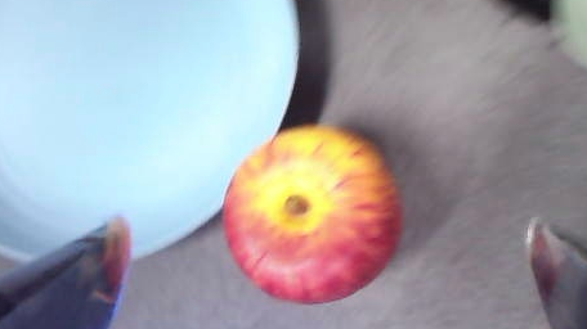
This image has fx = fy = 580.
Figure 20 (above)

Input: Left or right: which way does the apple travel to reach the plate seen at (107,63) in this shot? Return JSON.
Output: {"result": "left"}
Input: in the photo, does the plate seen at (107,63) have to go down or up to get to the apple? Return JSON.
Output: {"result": "down"}
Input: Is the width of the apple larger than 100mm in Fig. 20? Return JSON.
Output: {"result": false}
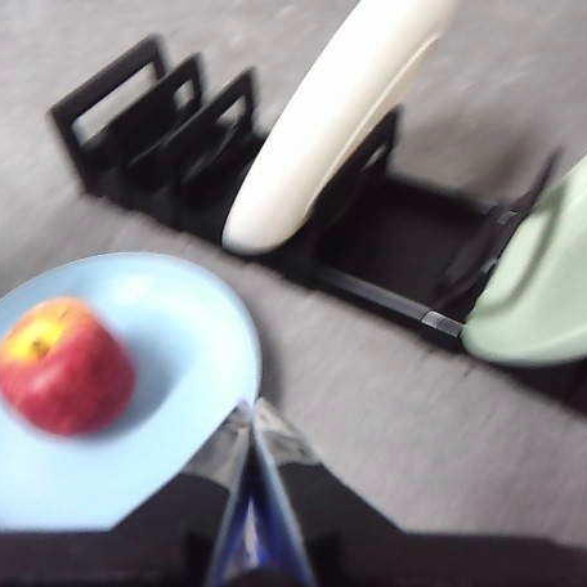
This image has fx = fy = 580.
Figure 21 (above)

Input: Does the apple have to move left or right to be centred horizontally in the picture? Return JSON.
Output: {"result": "right"}
